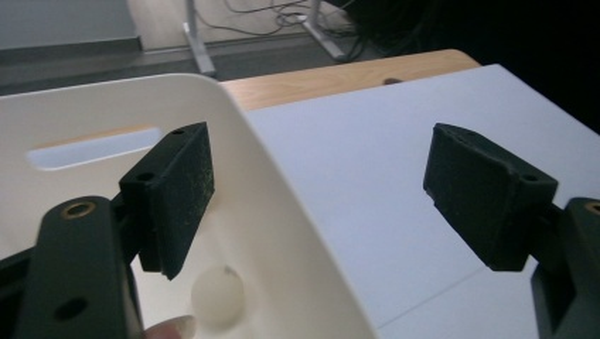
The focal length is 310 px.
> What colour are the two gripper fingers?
The gripper fingers are black.
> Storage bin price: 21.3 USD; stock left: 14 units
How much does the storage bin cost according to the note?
The storage bin costs 21.3 USD.
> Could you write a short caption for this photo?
An open robot gripper hovers over the edge of a plastic bin on a table.
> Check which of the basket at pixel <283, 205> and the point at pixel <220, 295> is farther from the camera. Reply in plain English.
The point at pixel <220, 295>, I'd say.
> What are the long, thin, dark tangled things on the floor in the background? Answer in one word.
Cables
